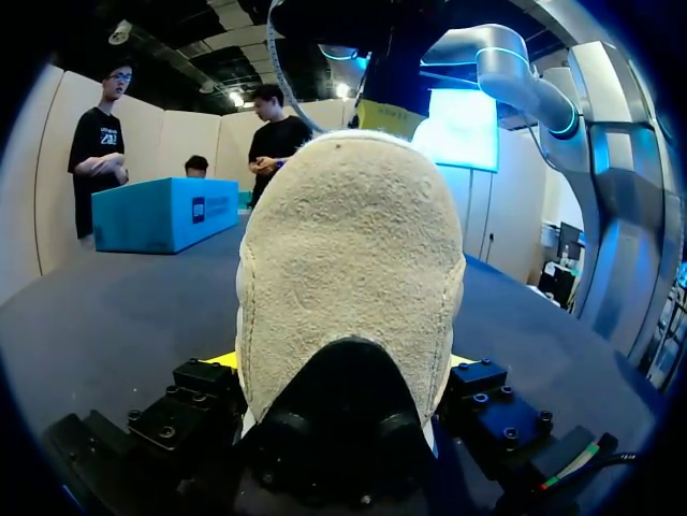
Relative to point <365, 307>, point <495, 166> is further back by 113.3cm.
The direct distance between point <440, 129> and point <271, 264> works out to 180.5cm.
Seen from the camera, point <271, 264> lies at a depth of 6.4cm.
